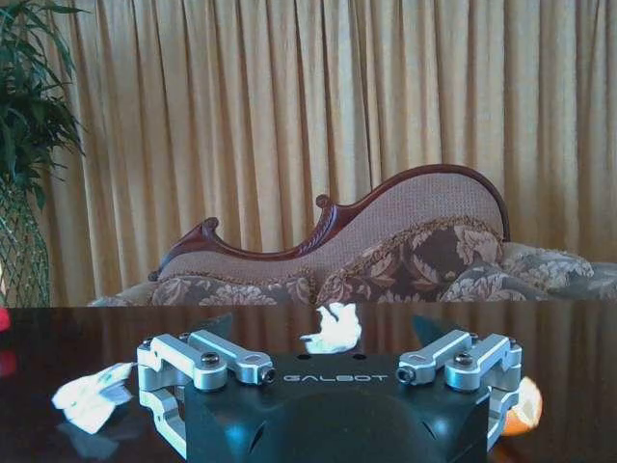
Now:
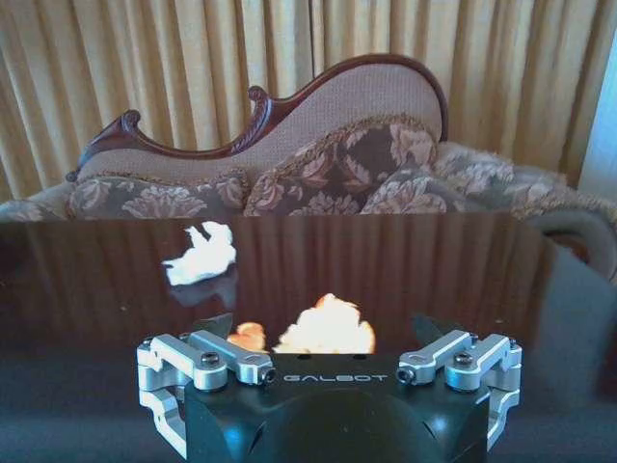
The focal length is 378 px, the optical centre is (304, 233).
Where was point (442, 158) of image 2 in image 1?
[510, 257]
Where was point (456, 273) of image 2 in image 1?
[580, 349]
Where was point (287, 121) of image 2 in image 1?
[352, 225]
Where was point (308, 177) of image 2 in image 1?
[375, 276]
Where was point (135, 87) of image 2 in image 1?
[212, 199]
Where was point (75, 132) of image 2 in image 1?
[156, 238]
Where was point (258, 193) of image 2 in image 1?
[328, 291]
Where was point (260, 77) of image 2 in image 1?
[323, 189]
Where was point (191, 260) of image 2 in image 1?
[325, 334]
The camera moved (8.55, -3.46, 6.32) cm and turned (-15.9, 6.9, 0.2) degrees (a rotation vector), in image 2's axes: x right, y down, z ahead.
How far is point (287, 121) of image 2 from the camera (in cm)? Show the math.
Same point in image 1: (352, 225)
Lens distortion: small
With the camera's turn undone = (352, 225) rotated by (15.9, -6.9, -0.2) degrees = (307, 117)
Shift in x = 307 - 287 = 20 px
Pixels from centre = 307 - 304 = 3 px
Depth = (focal length * move right - pixels from centre * move ahead) / shift = (378 * 8.55 - 3 * 6.32) / 20 = (3231.9 - 18.96) / 20 = 3212.94 / 20 = 160.6 cm
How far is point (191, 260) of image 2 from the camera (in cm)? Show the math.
Same point in image 1: (325, 334)
Lens distortion: small
With the camera's turn undone = (325, 334) rotated by (15.9, -6.9, -0.2) degrees = (279, 227)
Shift in x = 279 - 191 = 88 px
Pixels from centre = 279 - 304 = -25 px
Depth = (focal length * move right - pixels from centre * move ahead) / shift = (378 * 8.55 - (-25) * 6.32) / 88 = (3231.9 - (-158)) / 88 = 3389.9 / 88 = 38.5 cm
